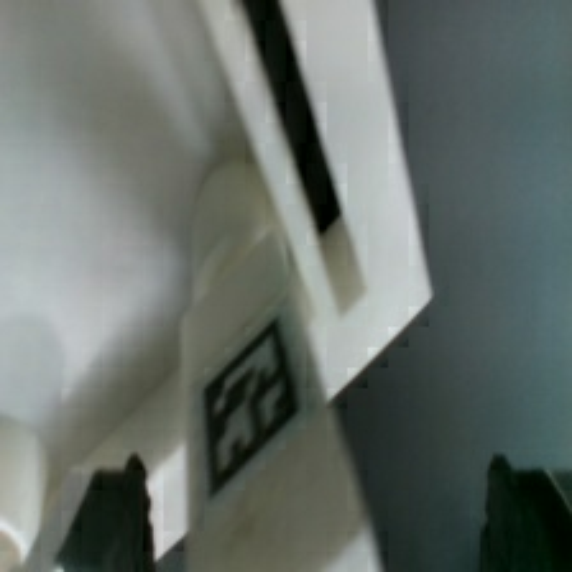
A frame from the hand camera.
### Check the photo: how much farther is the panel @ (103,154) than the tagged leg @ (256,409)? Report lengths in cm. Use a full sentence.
The panel @ (103,154) is farther from the camera than the tagged leg @ (256,409) by 4.6 centimetres.

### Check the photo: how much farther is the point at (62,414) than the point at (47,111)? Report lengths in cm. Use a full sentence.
The point at (62,414) is farther from the camera than the point at (47,111) by 4.1 centimetres.

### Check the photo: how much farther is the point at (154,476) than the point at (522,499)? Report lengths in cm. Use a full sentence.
The point at (154,476) is farther from the camera than the point at (522,499) by 7.7 centimetres.

